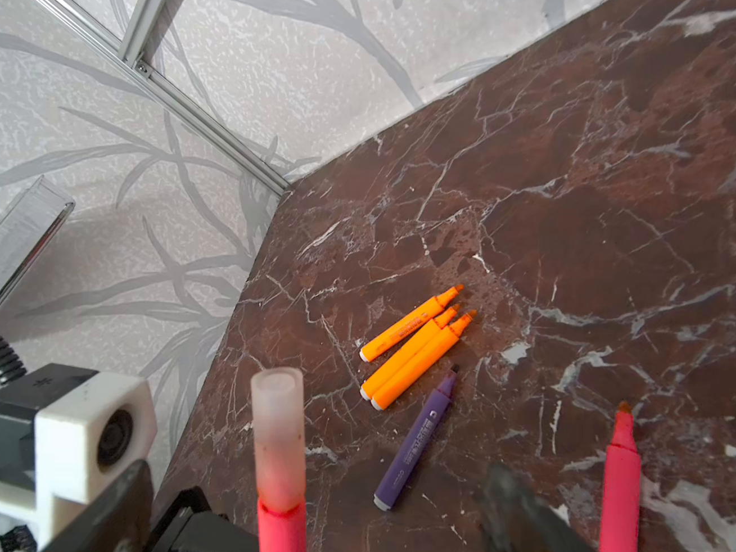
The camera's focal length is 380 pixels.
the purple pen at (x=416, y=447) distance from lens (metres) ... 0.32
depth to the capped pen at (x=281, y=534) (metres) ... 0.11
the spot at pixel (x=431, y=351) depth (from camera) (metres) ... 0.35
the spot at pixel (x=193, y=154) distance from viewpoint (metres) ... 0.75
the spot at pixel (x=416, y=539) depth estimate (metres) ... 0.29
